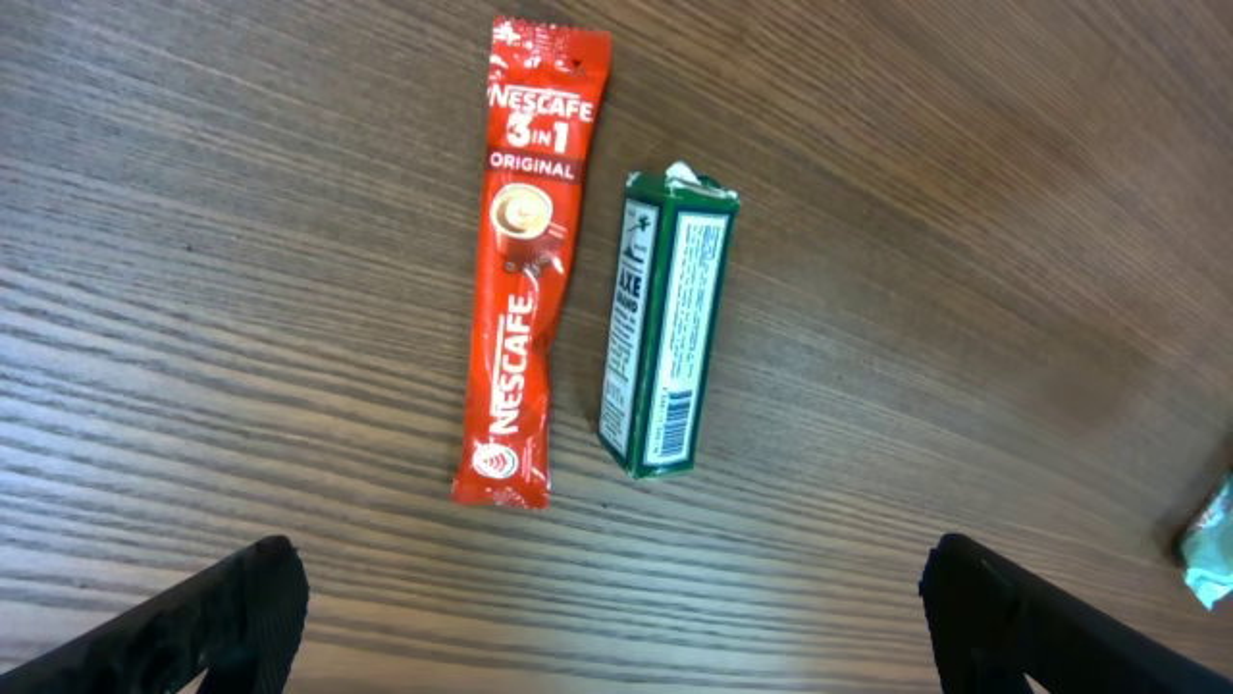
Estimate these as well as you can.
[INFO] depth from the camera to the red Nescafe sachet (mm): 197
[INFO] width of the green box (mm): 35
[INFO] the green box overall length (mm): 101
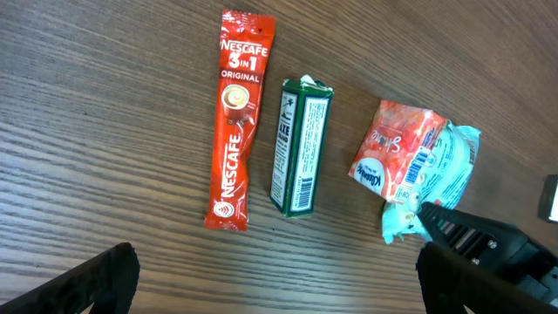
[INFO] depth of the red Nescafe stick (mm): 192
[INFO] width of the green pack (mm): 35
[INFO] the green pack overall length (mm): 101
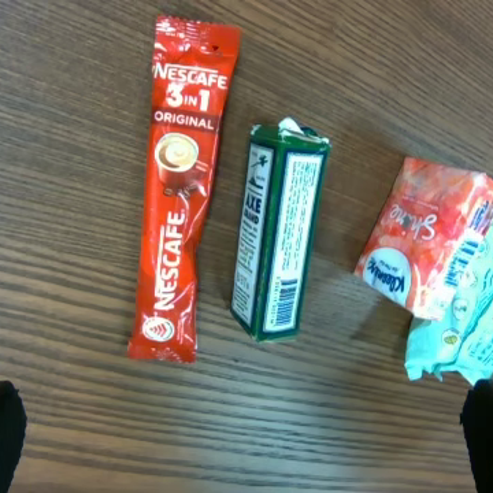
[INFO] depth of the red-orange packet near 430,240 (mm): 213
